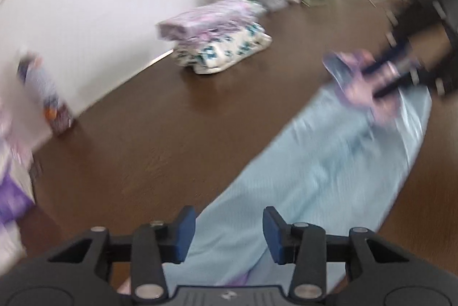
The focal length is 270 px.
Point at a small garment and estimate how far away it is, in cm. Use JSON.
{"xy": [224, 50], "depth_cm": 49.0}
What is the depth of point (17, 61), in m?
0.42
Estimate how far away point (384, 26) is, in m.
0.48
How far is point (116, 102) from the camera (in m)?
0.53
